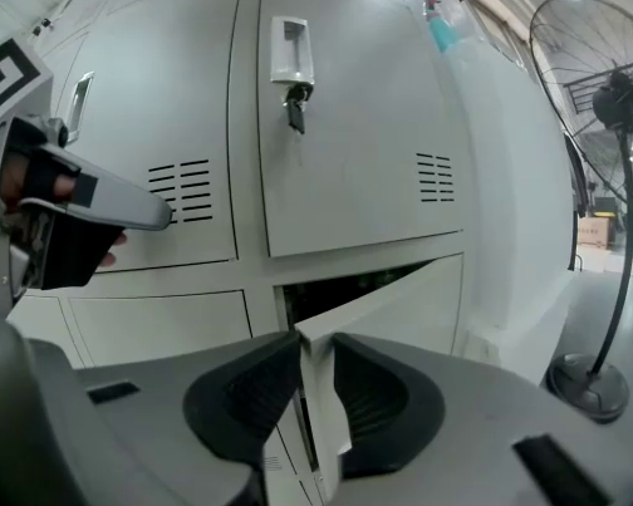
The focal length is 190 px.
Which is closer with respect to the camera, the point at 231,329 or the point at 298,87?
the point at 298,87

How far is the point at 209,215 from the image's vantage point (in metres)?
0.16

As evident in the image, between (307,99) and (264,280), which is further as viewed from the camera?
(264,280)

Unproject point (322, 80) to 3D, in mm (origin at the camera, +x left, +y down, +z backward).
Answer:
(-6, -177, -151)

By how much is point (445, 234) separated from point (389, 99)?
0.595 ft

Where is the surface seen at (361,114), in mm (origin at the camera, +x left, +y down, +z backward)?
(-48, -146, -168)

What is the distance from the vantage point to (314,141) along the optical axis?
0.16m

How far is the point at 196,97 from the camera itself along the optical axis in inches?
5.49

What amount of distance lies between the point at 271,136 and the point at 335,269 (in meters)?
0.14

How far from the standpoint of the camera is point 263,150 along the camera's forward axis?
0.503ft

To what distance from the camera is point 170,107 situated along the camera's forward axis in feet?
0.44

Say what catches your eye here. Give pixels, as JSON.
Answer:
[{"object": "door", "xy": [401, 301]}]

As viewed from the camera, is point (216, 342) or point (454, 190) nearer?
point (216, 342)

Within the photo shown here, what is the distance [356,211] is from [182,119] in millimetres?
203

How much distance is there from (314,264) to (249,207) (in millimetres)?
85

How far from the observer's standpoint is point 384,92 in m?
0.17

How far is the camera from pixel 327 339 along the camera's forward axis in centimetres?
11.1

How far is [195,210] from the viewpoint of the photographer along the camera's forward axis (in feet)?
0.53
